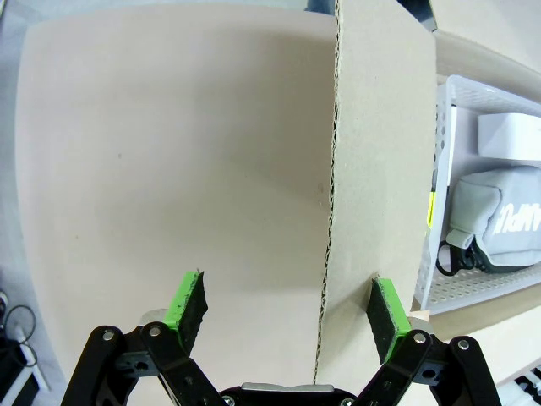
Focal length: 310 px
Q1. Distance from camera to point (394, 359): does it exceed 4 centimeters?
(A) No
(B) Yes
A1. B

Q2. Distance from camera to point (282, 170): does it exceed 40 centimeters?
(A) Yes
(B) No
A2. B

Q3. Distance from camera to point (357, 288): does it exceed 7 centimeters?
(A) Yes
(B) No
A3. A

